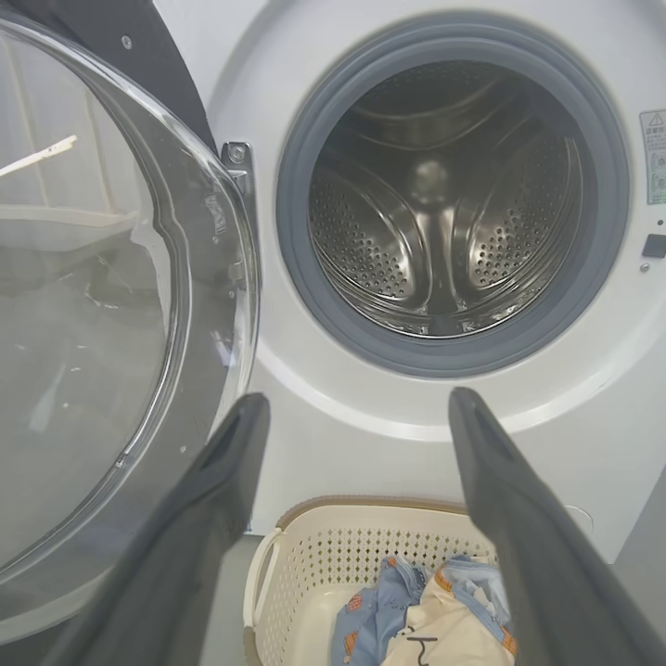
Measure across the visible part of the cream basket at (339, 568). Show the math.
Actual span ≈ 25.0 cm
Endpoints: (243, 628), (447, 502)
Span in the image = √((447 - 243)² + (628 - 502)²) = 240 px
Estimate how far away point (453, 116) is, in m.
0.398
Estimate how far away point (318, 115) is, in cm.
38.6
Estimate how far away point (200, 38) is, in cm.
36.0
